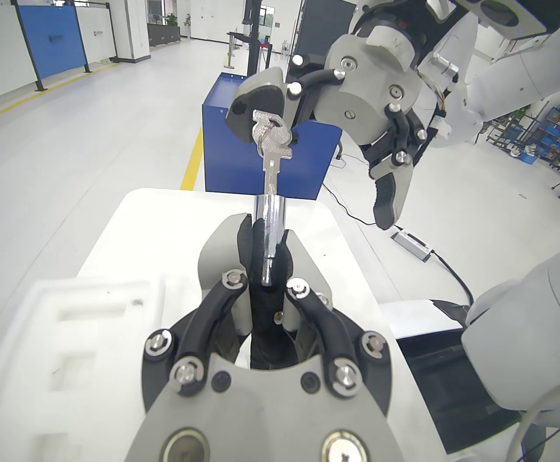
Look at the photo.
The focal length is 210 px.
Give a pixel on a key, and its distance along the optical axis in meters. Not visible? Then just say skip.
Answer:
[272, 144], 0.133 meters
How much distance separates the camera from the point at [411, 210]?
Answer:
1.998 meters
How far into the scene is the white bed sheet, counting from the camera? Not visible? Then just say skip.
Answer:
skip
Point to the lock. Not visible? Then just say skip.
Answer:
[271, 215]
Which object, the point at [406, 296] or the point at [301, 87], has more distance to the camera?
Answer:
the point at [406, 296]
